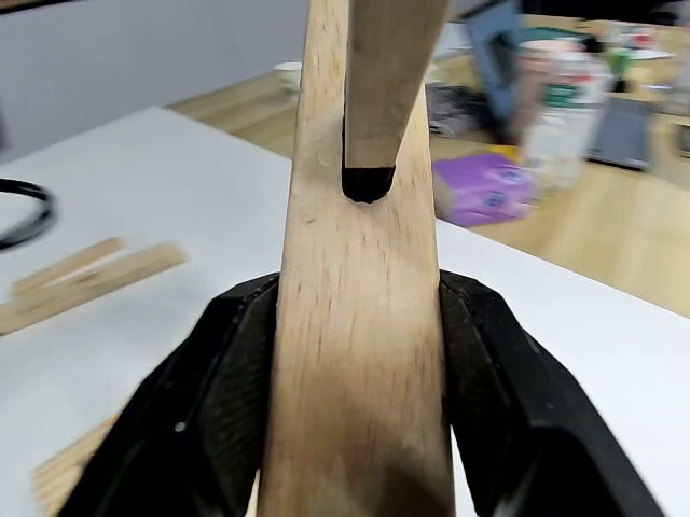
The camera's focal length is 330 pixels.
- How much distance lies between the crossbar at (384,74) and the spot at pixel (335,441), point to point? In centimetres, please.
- Measured in 3D, the distance from the crossbar at (384,74) to the spot at pixel (335,441) is 7cm.
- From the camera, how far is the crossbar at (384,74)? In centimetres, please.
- Seen from the camera, the crossbar at (384,74) lies at a depth of 6cm.
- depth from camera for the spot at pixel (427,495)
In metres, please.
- The depth of the spot at pixel (427,495) is 0.07m.
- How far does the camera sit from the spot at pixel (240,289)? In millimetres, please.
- The camera is separated from the spot at pixel (240,289) by 80mm.
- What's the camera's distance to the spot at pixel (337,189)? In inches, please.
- The spot at pixel (337,189) is at a depth of 4in.
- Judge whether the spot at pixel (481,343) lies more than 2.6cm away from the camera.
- Yes.
